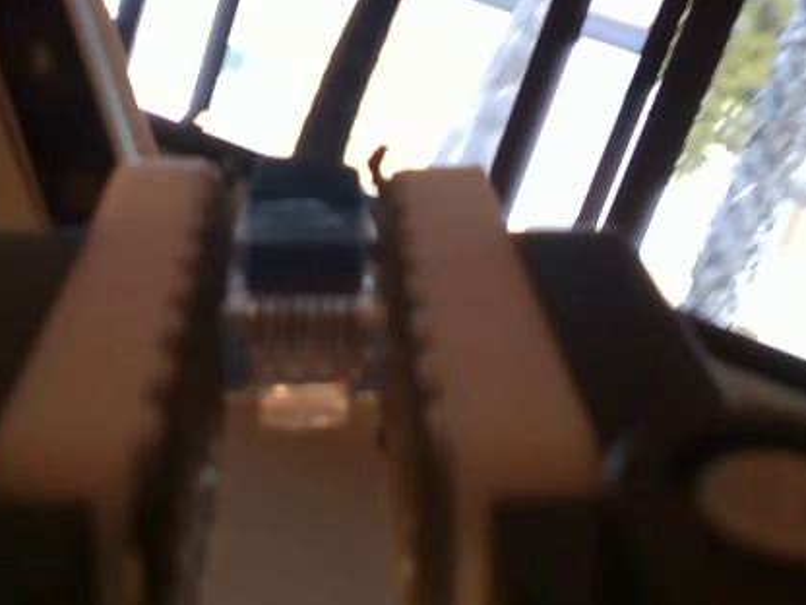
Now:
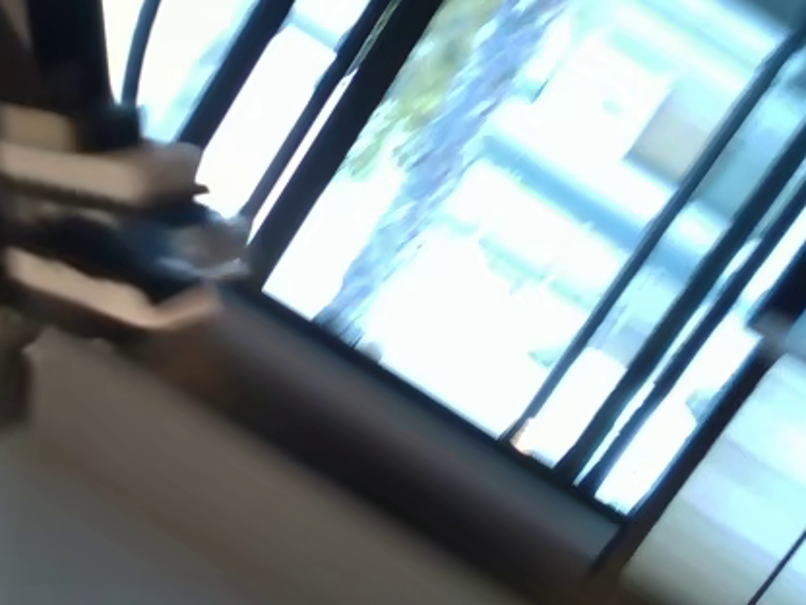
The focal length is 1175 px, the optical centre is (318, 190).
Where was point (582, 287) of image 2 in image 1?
out of view
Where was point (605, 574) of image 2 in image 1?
out of view
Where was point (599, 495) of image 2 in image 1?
out of view
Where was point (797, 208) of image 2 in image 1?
out of view
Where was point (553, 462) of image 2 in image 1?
out of view
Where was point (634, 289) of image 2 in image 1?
out of view
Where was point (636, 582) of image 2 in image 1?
out of view
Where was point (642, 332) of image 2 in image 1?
out of view
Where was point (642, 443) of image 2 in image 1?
out of view
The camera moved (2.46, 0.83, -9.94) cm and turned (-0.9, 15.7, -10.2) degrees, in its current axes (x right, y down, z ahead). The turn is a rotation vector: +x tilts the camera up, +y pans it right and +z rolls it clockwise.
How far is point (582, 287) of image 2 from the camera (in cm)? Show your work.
Match in image 1: out of view, so can't triangulate
Depth ≈ 304.2 cm
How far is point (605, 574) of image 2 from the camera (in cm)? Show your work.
Match in image 1: out of view, so can't triangulate
Depth ≈ 276.6 cm
